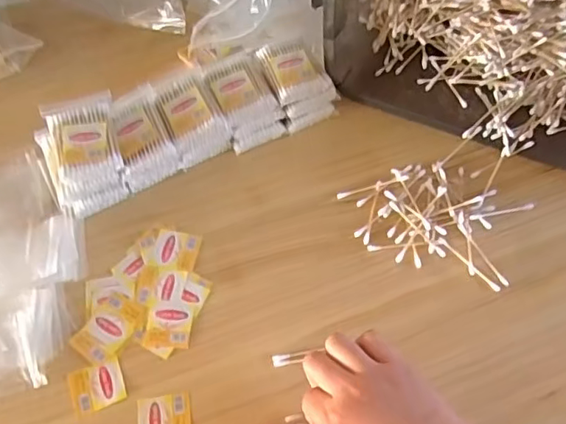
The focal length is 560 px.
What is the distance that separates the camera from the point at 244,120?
21.91 inches

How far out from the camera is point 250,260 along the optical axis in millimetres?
519

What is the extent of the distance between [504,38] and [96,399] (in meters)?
0.528

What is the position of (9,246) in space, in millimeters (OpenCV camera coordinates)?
(-258, 32, 535)

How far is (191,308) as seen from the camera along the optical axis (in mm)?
502

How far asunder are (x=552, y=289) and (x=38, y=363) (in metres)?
0.453

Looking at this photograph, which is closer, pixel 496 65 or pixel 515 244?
pixel 515 244

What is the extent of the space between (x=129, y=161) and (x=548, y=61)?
445 mm

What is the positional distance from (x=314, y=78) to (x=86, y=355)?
341mm

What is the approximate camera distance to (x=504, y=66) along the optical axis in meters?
0.584

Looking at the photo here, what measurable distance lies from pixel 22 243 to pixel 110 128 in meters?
0.137

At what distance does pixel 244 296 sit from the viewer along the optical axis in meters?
0.504

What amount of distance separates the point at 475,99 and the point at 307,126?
0.599 feet

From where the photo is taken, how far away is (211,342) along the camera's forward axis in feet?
1.599

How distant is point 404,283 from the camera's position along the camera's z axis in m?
0.499

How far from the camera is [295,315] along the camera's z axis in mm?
491

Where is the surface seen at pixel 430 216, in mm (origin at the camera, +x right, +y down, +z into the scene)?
(141, 4, 524)

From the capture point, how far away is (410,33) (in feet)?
1.970

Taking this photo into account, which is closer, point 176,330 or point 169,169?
point 176,330

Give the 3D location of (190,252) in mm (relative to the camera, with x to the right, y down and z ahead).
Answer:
(-87, 38, 529)
